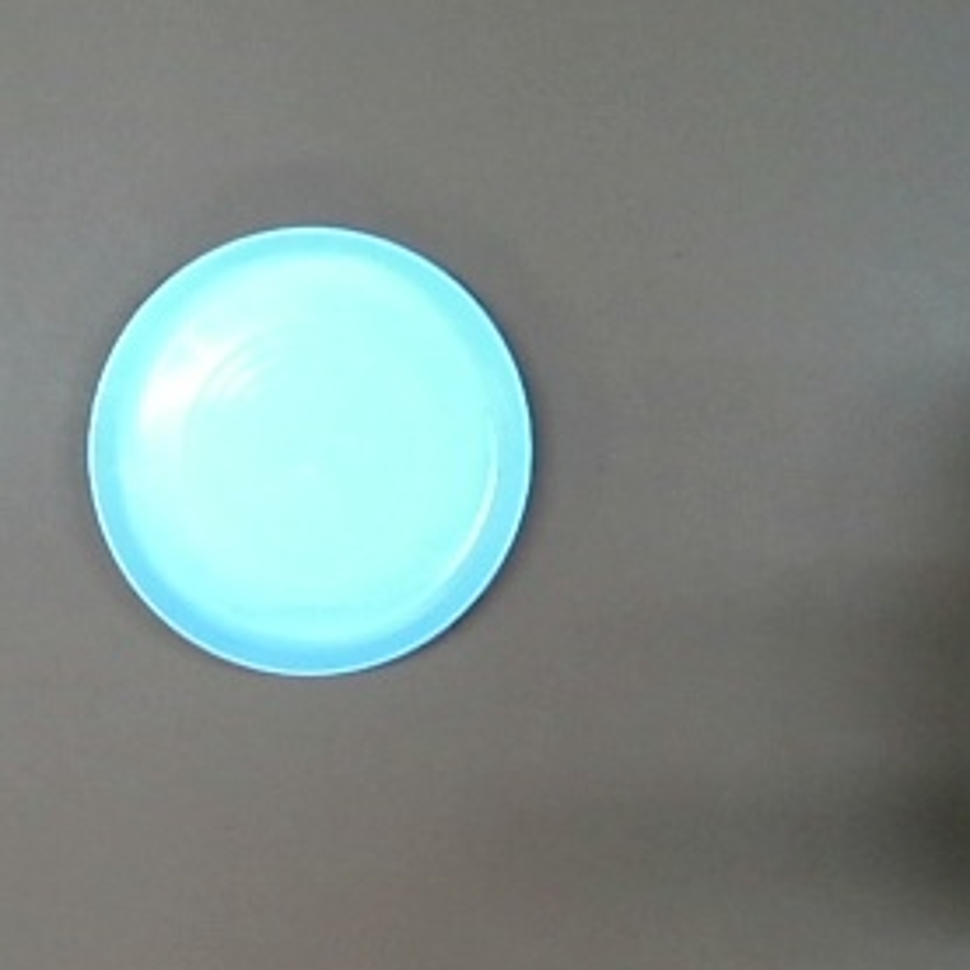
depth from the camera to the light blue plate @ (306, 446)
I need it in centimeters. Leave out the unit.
57.9
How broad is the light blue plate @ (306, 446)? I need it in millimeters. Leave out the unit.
185
